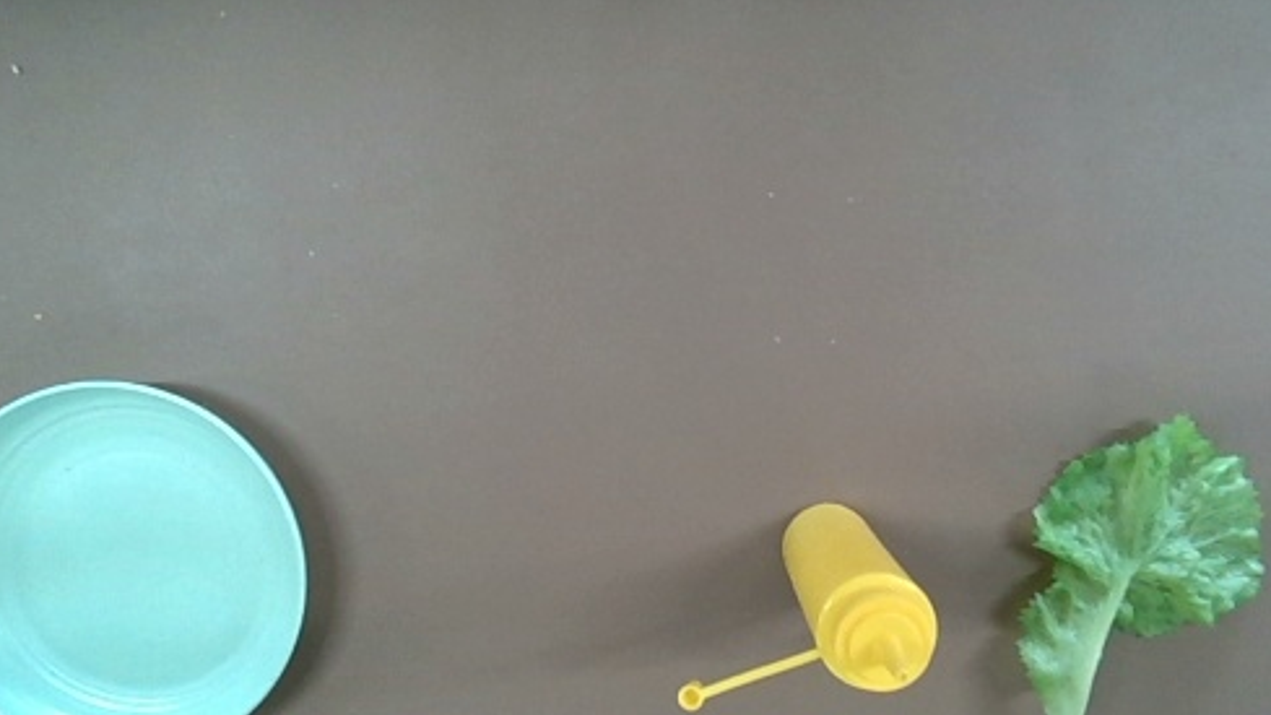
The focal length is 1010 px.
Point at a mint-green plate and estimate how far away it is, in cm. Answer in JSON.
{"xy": [110, 552], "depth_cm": 53.2}
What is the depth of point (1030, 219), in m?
0.521
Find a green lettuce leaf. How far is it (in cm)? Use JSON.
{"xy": [1150, 526], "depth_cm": 51.6}
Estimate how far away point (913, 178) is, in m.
0.519
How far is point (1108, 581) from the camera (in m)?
0.512
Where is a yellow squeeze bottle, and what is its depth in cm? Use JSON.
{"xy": [872, 620], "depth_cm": 38.8}
